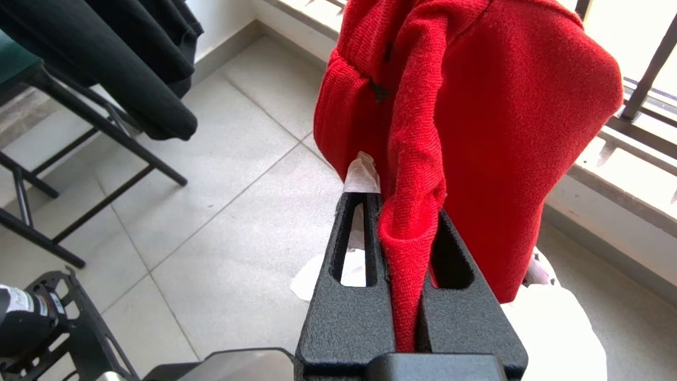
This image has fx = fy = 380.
Taking depth into account, the spot at pixel (x=560, y=239) and the spot at pixel (x=314, y=206) are 2 ft apart.
The camera's distance to the spot at pixel (x=289, y=31) comes out to 4 ft.
The depth of the spot at pixel (x=314, y=206) is 4 ft.
As far as I can tell, the spot at pixel (x=205, y=73) is 5 ft from the camera.
Measured from the camera, the spot at pixel (x=120, y=239) is 4 ft away.
Ranking the spot at pixel (x=560, y=239) and the spot at pixel (x=104, y=166) by depth, the farther comes out as the spot at pixel (x=104, y=166).
The spot at pixel (x=186, y=222) lies at a distance from the spot at pixel (x=205, y=73) of about 2 ft.
